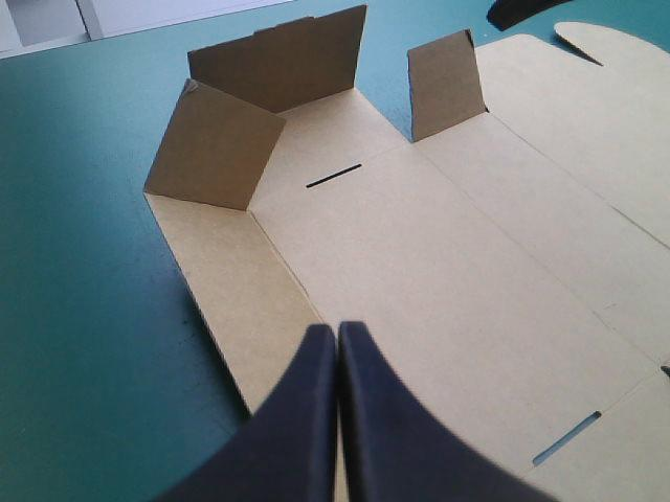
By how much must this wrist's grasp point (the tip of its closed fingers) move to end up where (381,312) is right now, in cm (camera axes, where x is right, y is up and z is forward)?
(3.7, -3.5, 27.2)

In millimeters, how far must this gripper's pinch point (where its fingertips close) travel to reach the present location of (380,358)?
24

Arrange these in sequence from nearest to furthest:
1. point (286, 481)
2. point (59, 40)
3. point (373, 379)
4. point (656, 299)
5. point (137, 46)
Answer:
point (286, 481) < point (373, 379) < point (656, 299) < point (137, 46) < point (59, 40)

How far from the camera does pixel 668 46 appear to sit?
677mm

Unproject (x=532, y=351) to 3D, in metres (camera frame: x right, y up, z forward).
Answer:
(0.144, -0.091, 0.372)

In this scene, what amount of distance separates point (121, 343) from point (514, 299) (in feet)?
0.966

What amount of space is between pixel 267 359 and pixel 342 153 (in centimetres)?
26.0

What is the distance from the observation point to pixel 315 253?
0.430 m

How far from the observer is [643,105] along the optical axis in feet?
1.911

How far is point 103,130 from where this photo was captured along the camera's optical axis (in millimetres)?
541

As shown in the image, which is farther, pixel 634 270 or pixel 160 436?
pixel 634 270

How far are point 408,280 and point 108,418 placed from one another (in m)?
0.233

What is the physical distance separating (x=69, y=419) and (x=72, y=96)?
380mm

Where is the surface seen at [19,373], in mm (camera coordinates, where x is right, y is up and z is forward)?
(-213, -102, 359)

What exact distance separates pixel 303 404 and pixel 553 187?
46.3 centimetres

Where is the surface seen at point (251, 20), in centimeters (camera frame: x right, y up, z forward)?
(-10.6, 27.6, 70.0)

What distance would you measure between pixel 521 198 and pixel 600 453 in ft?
0.743

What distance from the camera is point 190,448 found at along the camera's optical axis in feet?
1.068

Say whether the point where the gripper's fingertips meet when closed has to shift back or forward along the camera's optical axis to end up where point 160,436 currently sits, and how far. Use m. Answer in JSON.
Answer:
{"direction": "forward", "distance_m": 0.210}

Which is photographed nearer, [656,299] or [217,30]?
[656,299]

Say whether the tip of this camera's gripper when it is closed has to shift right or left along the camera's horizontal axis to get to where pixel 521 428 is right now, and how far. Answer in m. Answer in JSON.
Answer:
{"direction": "right", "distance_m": 0.121}

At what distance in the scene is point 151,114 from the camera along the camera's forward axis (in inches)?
22.03

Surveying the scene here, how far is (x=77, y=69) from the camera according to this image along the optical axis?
0.617 m

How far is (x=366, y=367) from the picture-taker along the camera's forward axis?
9.3cm

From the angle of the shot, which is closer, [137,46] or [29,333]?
[29,333]

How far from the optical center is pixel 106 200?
0.472 meters

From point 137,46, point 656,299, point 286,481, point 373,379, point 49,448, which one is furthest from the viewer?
point 137,46
